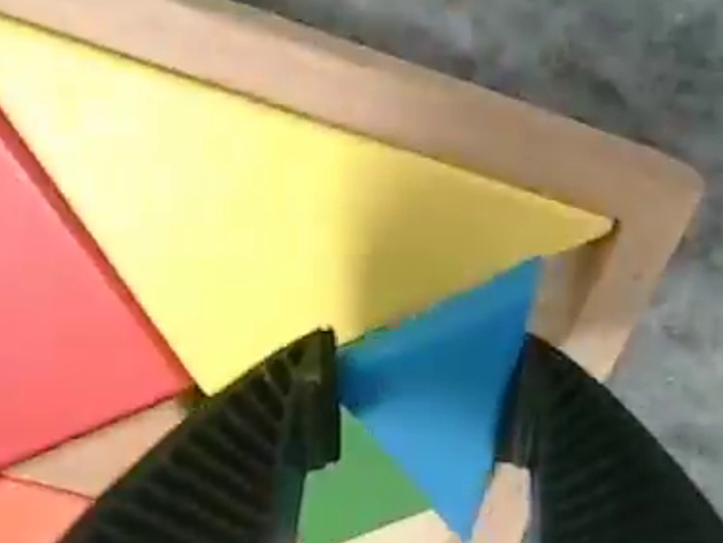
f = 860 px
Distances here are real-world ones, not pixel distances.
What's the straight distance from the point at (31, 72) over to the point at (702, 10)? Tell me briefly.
I'd say 9.2 cm.
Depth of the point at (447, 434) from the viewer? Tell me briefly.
Roughly 12.2 cm from the viewpoint.
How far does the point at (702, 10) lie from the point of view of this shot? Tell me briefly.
About 11.5 cm from the camera.
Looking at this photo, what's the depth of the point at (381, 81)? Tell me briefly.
That's 11.7 cm.
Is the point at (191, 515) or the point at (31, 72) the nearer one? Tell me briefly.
Pretty sure it's the point at (191, 515).
